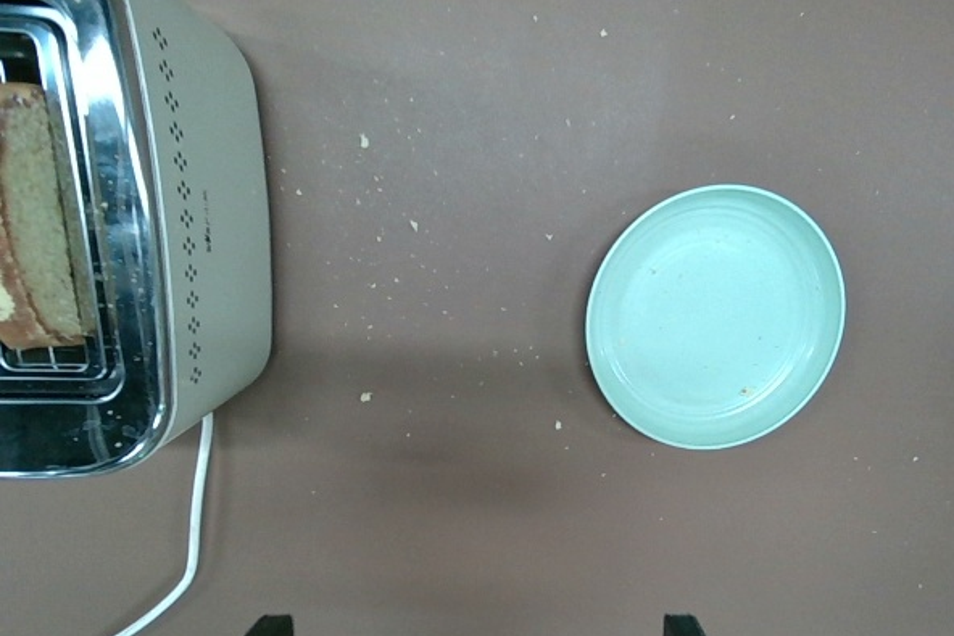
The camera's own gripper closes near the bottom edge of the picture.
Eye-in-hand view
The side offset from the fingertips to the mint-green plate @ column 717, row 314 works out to 16.2 centimetres to the right.
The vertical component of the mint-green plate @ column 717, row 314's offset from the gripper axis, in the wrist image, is 9.4 centimetres up.
